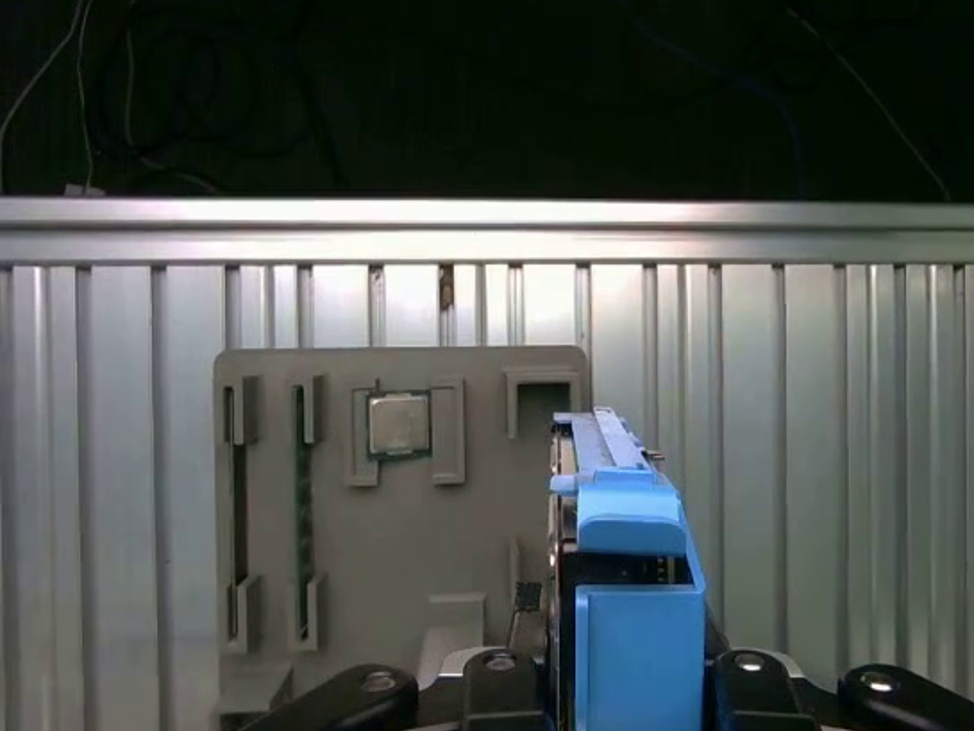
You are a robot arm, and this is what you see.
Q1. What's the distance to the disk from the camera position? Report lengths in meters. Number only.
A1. 0.108

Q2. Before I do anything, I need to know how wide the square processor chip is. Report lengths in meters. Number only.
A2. 0.033

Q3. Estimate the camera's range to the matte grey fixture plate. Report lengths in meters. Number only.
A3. 0.398

